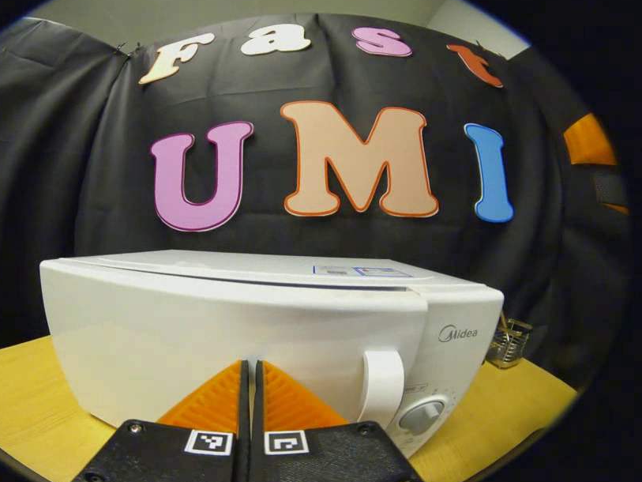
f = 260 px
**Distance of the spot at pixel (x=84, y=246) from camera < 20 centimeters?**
no

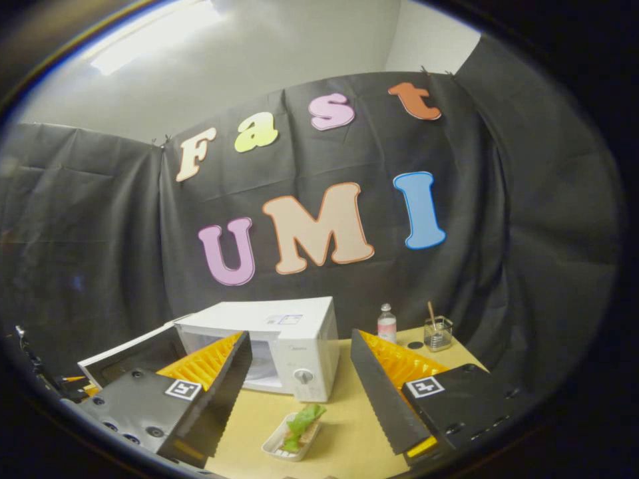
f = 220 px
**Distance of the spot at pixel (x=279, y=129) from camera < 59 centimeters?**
no

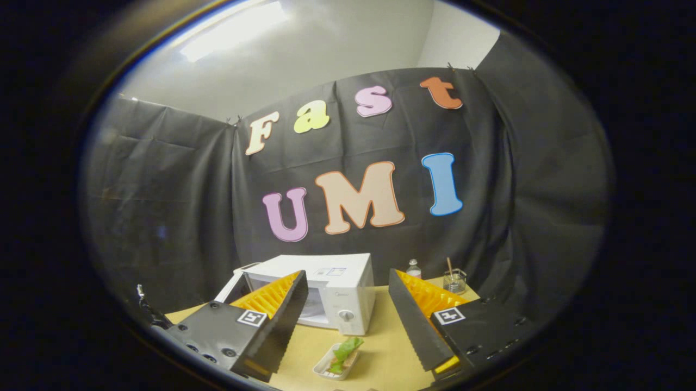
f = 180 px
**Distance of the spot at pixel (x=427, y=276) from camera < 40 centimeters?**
no

